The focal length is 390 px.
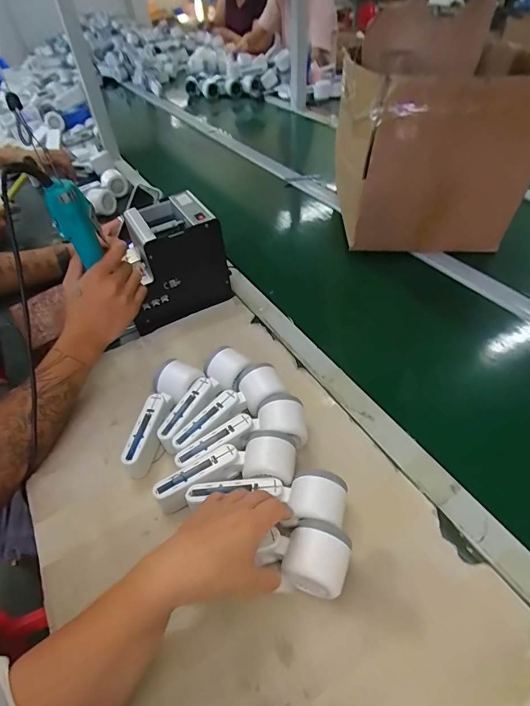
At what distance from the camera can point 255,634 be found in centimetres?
33.1

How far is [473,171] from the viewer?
0.670 m

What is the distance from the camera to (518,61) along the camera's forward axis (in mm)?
715

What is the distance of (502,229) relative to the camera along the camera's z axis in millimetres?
733

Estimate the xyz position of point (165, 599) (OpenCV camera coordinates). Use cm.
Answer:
(-7.6, 18.9, 27.2)

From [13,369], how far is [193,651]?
25.19 inches

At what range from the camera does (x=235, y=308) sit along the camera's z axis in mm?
683

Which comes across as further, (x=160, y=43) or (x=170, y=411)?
(x=160, y=43)

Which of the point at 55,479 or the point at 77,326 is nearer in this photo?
the point at 55,479

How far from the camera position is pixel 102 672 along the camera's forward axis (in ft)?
0.864

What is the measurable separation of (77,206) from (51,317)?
0.796ft

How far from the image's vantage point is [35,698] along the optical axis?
0.245 meters

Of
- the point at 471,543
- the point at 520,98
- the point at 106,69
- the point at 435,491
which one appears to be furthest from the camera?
the point at 106,69

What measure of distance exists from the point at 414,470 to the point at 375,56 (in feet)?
2.230

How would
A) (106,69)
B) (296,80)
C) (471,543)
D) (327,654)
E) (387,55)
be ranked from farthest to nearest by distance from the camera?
(106,69) → (296,80) → (387,55) → (471,543) → (327,654)

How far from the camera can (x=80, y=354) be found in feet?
1.849

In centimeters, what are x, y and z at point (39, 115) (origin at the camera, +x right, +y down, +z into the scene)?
(-77.0, -79.7, 137.7)

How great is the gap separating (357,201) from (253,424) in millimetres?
478

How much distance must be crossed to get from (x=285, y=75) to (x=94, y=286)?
1387 mm

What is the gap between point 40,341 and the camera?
0.609 meters

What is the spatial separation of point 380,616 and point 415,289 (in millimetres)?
621

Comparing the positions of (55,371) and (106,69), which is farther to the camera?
(106,69)

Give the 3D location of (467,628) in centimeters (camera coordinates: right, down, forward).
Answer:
(18.1, 24.9, 33.0)
